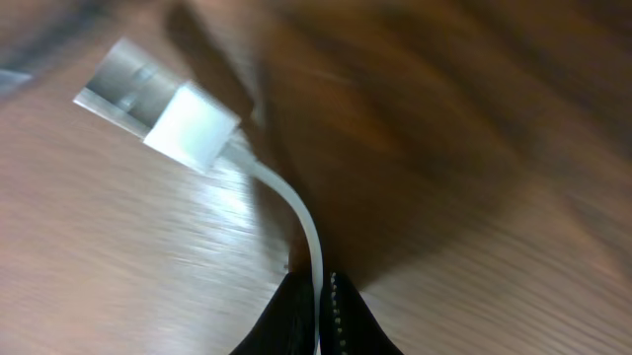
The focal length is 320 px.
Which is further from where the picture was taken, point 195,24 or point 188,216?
point 188,216

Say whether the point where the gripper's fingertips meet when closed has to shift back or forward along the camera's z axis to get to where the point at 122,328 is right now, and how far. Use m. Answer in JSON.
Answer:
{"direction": "forward", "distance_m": 0.017}

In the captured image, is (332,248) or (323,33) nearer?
(323,33)

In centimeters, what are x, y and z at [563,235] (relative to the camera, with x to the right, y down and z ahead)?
(6.2, 1.5, 8.1)

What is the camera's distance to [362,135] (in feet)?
0.244

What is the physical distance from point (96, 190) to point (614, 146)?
12.9cm

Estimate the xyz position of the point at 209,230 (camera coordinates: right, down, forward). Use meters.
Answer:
(-0.030, 0.015, 0.090)

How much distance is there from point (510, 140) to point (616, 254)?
0.148 feet

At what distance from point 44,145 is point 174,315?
6.4 cm

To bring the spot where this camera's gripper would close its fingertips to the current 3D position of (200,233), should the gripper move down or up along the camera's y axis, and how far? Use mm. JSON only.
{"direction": "up", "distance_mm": 18}

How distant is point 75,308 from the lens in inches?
4.34

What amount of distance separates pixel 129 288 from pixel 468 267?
0.104m

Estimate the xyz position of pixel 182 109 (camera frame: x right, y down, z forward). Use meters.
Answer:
(-0.029, -0.014, 0.067)

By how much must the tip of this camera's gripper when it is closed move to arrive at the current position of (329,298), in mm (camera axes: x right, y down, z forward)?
(4, -3, -13)

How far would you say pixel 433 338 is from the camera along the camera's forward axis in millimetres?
101

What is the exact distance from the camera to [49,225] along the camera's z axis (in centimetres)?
9.5

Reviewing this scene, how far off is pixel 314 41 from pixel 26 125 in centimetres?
7.7

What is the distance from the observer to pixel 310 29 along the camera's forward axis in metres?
0.066

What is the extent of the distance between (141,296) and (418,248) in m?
0.089

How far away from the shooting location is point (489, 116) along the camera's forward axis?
7.0 centimetres

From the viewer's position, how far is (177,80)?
0.072m

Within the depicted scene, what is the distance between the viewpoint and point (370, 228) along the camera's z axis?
0.085 meters

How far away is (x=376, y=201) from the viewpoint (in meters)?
0.081

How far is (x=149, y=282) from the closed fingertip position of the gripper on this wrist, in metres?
0.053
